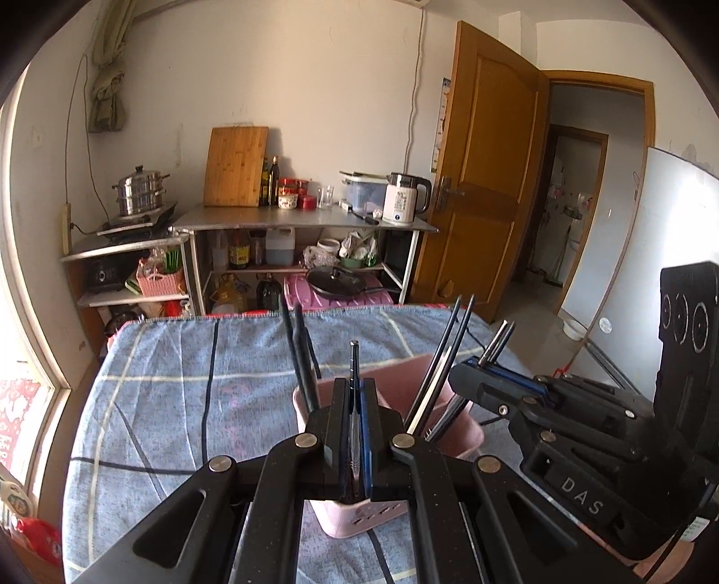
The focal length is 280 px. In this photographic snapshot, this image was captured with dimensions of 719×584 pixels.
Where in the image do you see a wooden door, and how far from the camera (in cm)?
(490, 180), 129.5 cm

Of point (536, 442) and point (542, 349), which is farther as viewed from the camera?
point (542, 349)

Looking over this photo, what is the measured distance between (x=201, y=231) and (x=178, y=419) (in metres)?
1.05

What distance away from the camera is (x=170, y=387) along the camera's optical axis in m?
0.33

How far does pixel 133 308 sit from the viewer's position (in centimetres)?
113.4

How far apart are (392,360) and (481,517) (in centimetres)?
39.9

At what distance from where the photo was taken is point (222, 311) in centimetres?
134.9

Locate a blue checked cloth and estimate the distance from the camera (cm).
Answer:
[180, 382], 33.9 cm

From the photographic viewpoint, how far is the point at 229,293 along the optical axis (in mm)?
1401

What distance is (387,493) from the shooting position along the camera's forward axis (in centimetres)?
6.7

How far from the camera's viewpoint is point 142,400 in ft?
0.96

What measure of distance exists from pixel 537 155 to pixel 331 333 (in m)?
1.78

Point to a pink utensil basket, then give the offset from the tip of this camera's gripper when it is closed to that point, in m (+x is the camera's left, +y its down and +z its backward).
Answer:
(407, 382), offset (-0.048, 0.030, -0.124)

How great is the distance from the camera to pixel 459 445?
23.5 centimetres

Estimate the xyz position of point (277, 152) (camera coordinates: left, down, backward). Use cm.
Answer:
(42.1, -86.7, -124.7)

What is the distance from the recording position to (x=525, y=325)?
206.9 cm

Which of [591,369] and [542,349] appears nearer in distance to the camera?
[591,369]

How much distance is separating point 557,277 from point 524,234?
2.36 meters

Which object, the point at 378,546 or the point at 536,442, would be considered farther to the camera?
the point at 378,546

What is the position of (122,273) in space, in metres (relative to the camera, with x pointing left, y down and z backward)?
(1.121, -0.197, -0.963)
